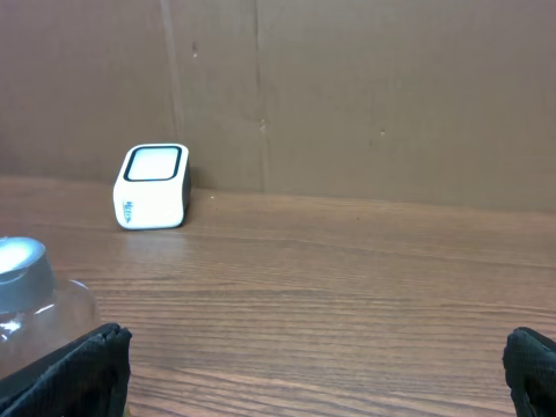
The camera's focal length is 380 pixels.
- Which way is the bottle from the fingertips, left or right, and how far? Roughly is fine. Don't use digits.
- Left fourteen centimetres
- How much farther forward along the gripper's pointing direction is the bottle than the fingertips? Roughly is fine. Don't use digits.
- Seven centimetres
